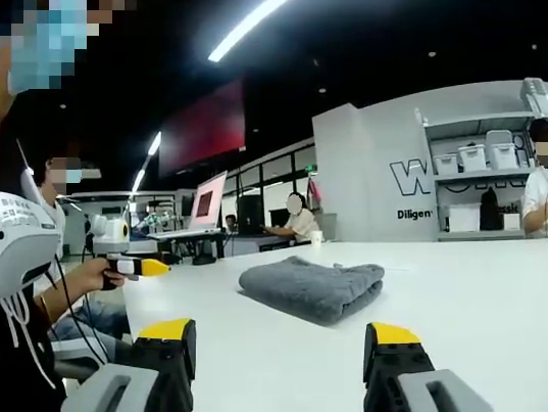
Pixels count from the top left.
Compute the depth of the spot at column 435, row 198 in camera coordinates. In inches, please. 65.2 in.
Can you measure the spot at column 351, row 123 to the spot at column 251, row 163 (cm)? 302.7 cm.
